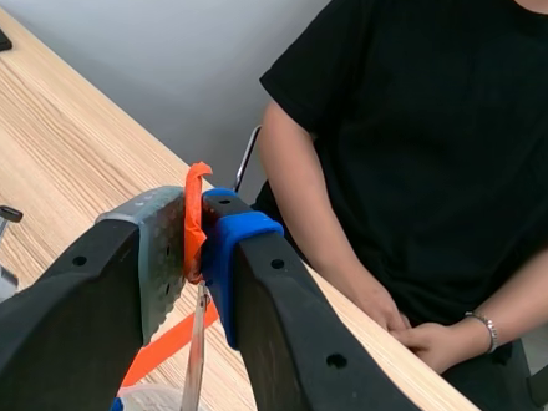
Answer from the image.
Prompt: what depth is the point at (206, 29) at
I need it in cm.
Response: approx. 82 centimetres

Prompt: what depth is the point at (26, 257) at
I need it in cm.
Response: approx. 45 centimetres

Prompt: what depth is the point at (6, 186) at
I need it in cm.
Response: approx. 50 centimetres

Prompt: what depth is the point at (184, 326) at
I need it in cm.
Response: approx. 45 centimetres

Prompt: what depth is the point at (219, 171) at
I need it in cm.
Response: approx. 105 centimetres

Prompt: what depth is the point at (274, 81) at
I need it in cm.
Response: approx. 72 centimetres

